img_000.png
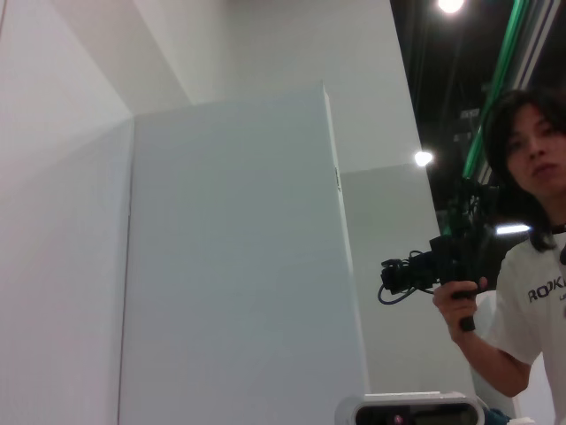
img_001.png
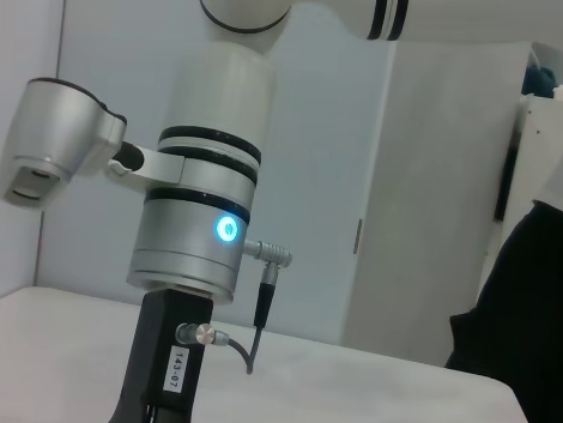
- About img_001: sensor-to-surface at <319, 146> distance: 0.83 m.
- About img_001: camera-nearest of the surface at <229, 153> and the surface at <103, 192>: The surface at <229, 153>.
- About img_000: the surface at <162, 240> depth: 0.88 m.
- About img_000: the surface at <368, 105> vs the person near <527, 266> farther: The surface at <368, 105>.
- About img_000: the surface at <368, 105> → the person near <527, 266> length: 1.10 m.
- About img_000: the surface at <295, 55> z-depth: 2.21 m.
